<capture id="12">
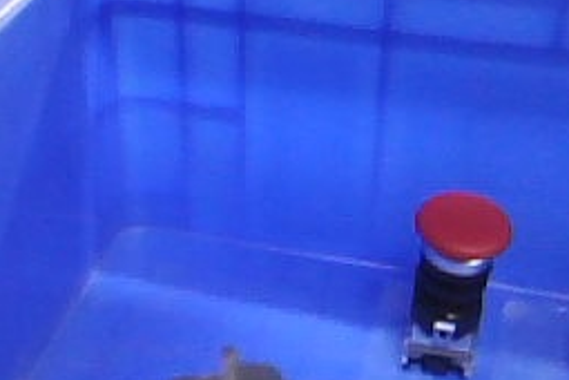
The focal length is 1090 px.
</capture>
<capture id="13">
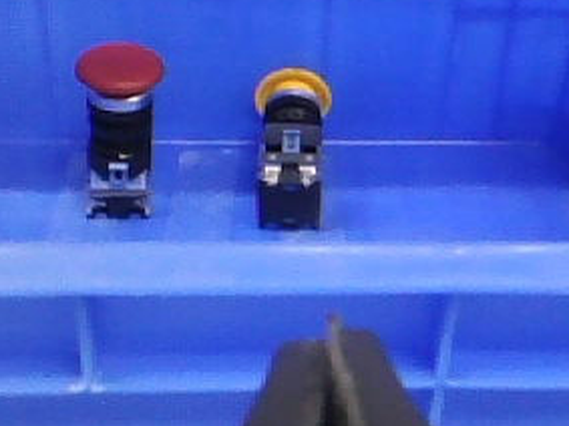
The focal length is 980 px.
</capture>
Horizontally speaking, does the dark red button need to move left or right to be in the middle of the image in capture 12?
left
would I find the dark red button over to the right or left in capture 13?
left
